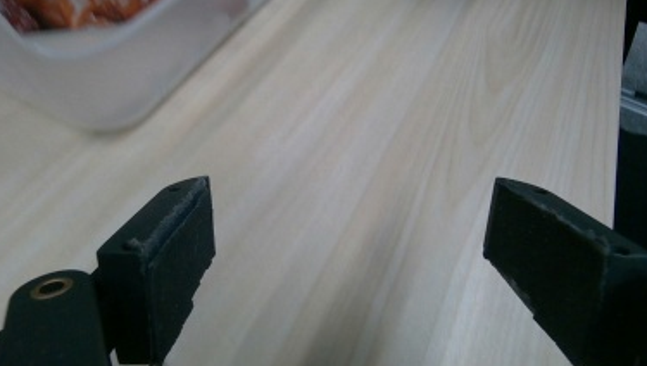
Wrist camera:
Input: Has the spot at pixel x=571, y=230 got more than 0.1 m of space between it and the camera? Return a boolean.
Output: False
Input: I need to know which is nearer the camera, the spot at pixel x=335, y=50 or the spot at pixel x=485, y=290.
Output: The spot at pixel x=485, y=290
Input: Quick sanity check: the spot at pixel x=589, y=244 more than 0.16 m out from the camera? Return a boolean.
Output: False
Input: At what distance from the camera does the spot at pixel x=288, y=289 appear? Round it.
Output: 0.14 m
